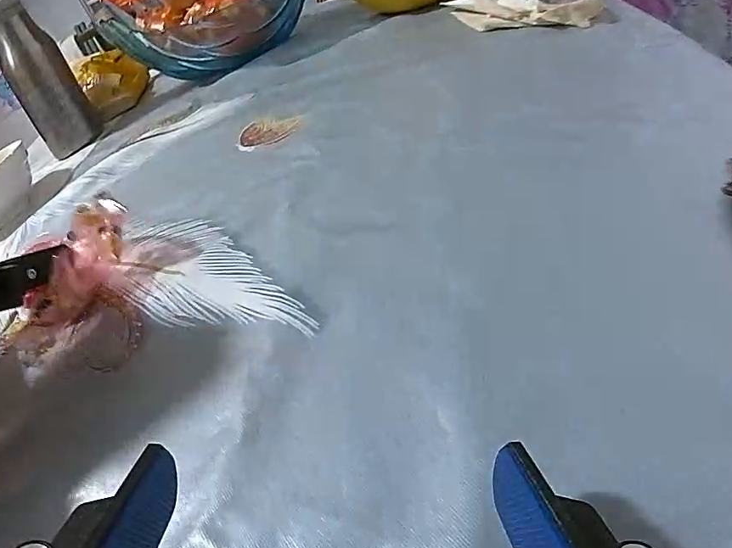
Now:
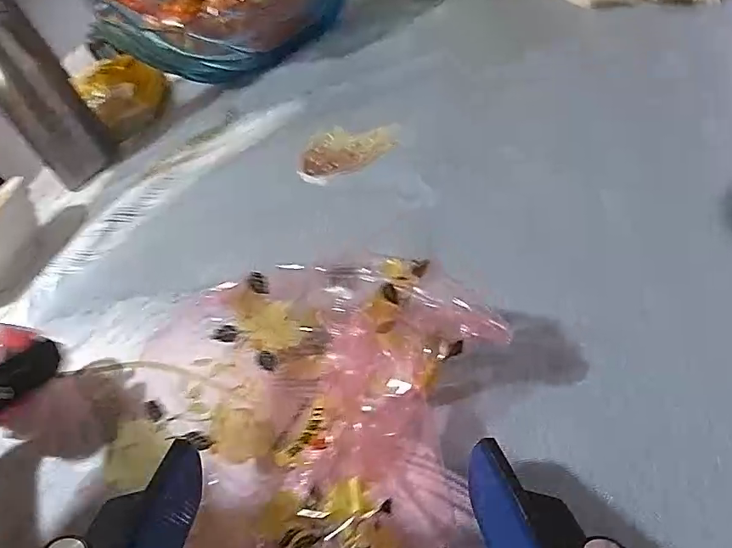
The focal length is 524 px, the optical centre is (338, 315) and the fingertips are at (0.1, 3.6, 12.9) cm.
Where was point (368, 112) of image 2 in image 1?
[298, 105]
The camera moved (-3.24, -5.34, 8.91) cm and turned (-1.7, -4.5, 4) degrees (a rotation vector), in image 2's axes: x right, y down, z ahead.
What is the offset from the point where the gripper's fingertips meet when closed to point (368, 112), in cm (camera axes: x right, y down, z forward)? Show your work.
In image 1: (298, 105)
Lens distortion: too large to triangulate
Estimated depth ≈ 28.3 cm
Right of the camera ≈ 1.7 cm
Down from the camera ≈ -11.6 cm
Offset = (right, down, depth) - fingertips = (1.7, -11.6, 28.3) - (0.1, 3.6, 12.9) = (1.6, -15.2, 15.4) cm
Between the fingers? no
